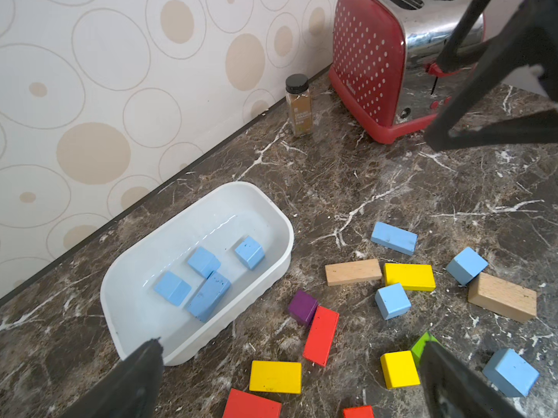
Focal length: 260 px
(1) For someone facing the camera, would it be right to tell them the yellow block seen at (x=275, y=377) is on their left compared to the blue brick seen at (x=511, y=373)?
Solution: no
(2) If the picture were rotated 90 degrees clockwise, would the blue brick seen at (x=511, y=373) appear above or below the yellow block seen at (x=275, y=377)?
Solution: below
